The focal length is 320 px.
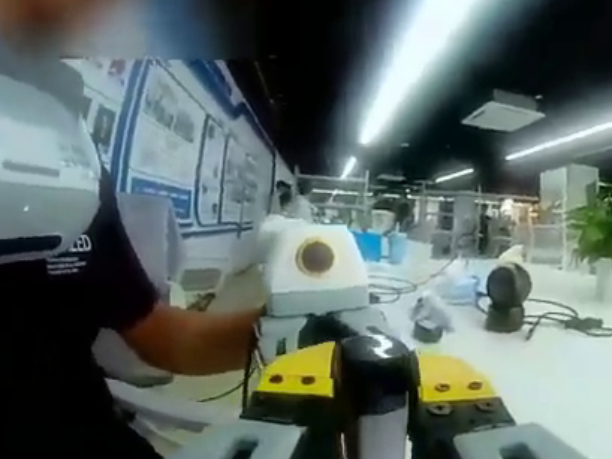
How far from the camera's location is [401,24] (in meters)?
2.166

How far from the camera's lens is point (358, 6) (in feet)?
6.741

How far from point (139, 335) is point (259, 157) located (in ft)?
14.430

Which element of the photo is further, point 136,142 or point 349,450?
point 136,142

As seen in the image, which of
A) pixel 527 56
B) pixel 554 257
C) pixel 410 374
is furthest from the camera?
pixel 554 257

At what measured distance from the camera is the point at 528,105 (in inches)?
113.38

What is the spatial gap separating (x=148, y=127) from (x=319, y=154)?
410.9 centimetres

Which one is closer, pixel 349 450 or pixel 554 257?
pixel 349 450

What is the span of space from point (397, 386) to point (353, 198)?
527.0 centimetres

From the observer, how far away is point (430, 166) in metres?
4.917

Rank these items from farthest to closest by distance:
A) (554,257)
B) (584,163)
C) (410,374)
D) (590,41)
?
(584,163)
(554,257)
(590,41)
(410,374)

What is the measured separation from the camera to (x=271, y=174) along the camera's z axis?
17.837ft

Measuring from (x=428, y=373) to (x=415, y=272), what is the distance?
1135mm

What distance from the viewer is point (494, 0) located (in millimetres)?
1604

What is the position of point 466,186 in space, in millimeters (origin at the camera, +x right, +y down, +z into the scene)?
(2574, -682, 4619)

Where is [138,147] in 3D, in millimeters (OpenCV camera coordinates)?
(-1039, -444, 1675)

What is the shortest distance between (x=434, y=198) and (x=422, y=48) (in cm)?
303.9

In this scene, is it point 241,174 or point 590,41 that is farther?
point 241,174

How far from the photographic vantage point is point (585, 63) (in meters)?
1.833

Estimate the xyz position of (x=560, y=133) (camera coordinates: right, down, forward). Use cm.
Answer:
(354.3, -131.7, 325.6)

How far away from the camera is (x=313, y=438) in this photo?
2.37 inches

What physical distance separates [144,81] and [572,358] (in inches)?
84.02

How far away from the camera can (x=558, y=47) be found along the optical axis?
5.954ft
